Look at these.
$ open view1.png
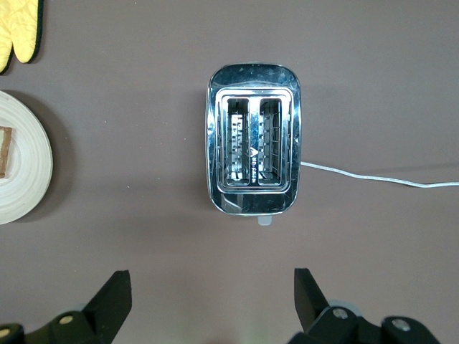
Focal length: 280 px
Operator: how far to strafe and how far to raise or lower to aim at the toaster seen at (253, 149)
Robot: Shift it 5 cm right and 6 cm up.
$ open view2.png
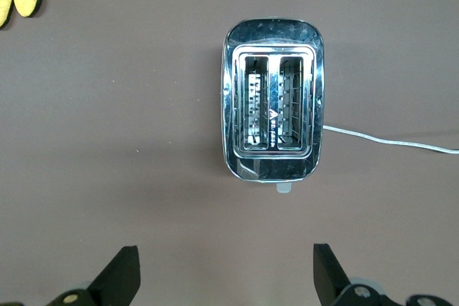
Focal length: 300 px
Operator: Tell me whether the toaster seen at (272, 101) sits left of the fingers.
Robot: no
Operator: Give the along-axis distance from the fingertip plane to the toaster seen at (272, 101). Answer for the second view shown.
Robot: 29 cm ahead.
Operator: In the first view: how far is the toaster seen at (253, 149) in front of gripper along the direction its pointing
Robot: The toaster seen at (253, 149) is 30 cm ahead.
